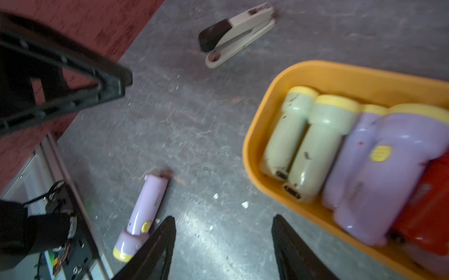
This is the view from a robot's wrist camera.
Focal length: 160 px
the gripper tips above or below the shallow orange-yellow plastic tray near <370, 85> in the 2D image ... below
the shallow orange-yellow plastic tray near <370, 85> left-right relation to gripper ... right
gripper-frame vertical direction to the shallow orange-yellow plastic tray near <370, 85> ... up
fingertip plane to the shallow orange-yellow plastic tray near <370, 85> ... 12.5 cm
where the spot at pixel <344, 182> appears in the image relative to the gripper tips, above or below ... above
